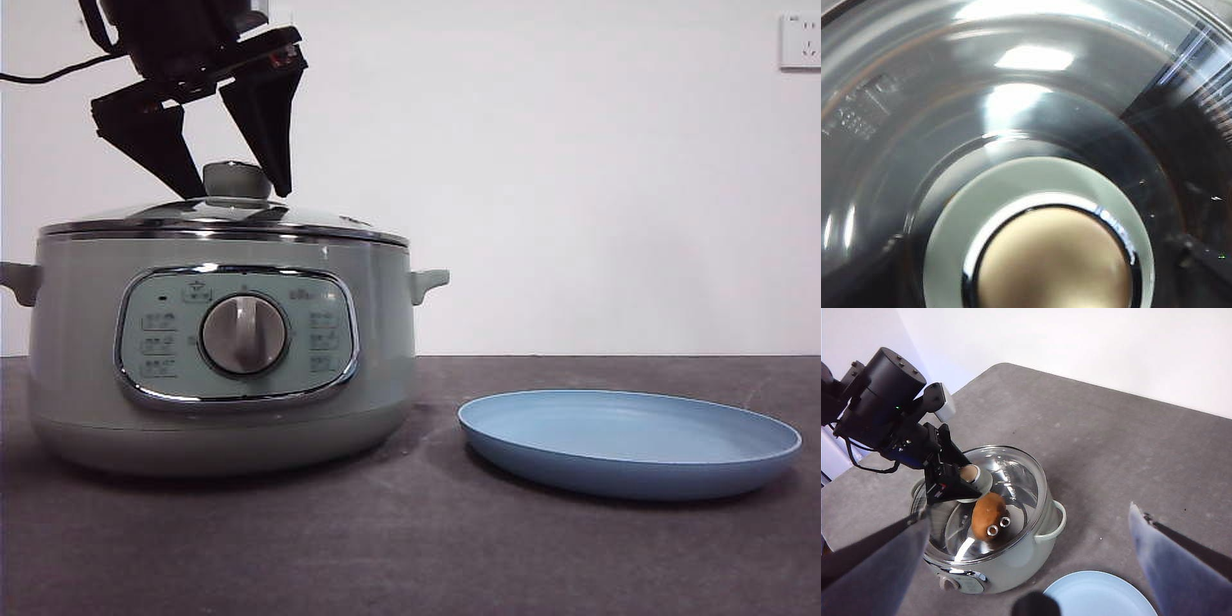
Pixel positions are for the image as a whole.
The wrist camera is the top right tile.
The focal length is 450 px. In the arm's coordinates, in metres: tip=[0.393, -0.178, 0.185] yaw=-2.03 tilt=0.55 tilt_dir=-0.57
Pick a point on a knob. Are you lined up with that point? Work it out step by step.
Knob: pixel (1054, 284)
Where the gripper would land: (1036, 246)
Error right in the image ≈ 0.003 m
Error up in the image ≈ -0.010 m
Image right, in the arm's axes = (cos(yaw), sin(yaw)) = (cos(-2.03), sin(-2.03)) = (-0.443, -0.896)
Image up, in the arm's axes = (-sin(yaw), cos(yaw)) = (0.896, -0.443)
Move = error right * image right + error up * image up = 0.003 * (-0.443, -0.896) + (-0.010) * (0.896, -0.443) = (-0.010, 0.002) m
Target = tip + move = (0.393, -0.178) + (-0.010, 0.002) = (0.383, -0.176) m
Distance to move = sqrt((-0.010)^2 + 0.002^2) = 0.010 m
Lined up (within 0.02 m)? 0.010 < 0.02, so yes
